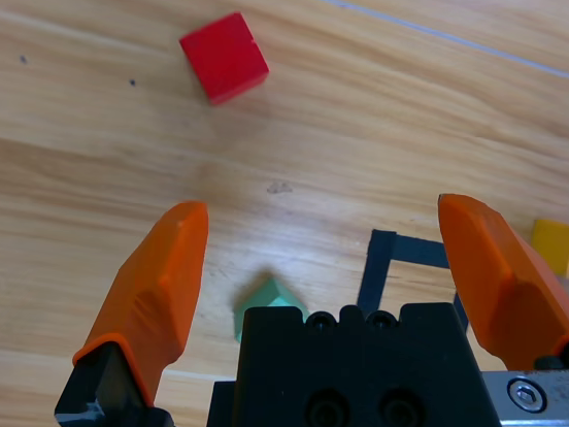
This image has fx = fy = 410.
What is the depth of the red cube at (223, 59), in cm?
24.2
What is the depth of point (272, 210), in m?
0.294
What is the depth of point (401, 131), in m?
0.306
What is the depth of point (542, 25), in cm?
31.9
